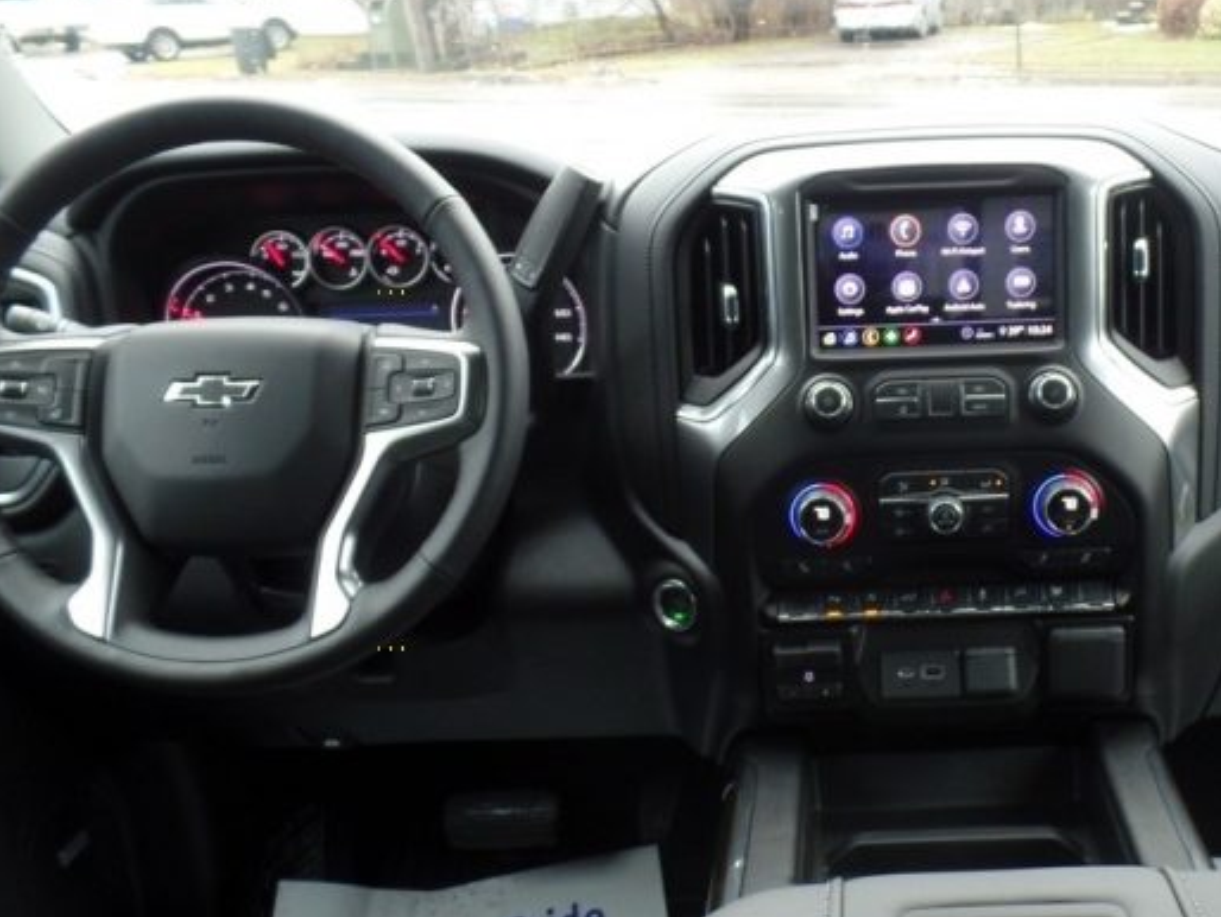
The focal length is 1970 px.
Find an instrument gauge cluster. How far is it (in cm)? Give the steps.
Location: (321, 257)
Endpoints: (112, 229), (587, 305)
Span in pixels = sqrt((587 - 112)^2 + (305 - 229)^2) = 481 px
Physical span ≈ 38.4 cm
Distance = focal length * physical span / span in pixels = 1970 * 38.4 / 481 = 157.3 cm
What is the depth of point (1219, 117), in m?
1.594
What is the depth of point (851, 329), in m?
1.485
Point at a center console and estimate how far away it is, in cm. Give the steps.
Location: (944, 438)
Endpoints: (934, 143), (949, 718)
Span in pixels = sqrt((949 - 934)^2 + (718 - 143)^2) = 575 px
Physical span ≈ 43.8 cm
Distance = focal length * physical span / span in pixels = 1970 * 43.8 / 575 = 150.1 cm
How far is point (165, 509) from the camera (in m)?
1.358
